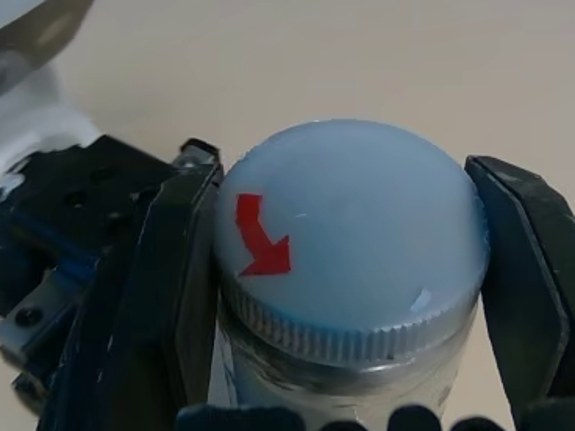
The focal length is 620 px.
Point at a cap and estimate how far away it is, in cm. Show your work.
Pixel: (344, 231)
Edges: (214, 243), (488, 243)
Apparent span = 488 - 214 = 274 px
Real span ~ 4.8 cm
Distance from the camera = focal length * real span / apparent span = 620 * 4.8 / 274 = 10.9 cm
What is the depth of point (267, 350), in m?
0.103
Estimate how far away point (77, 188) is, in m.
0.172
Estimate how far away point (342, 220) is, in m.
0.108
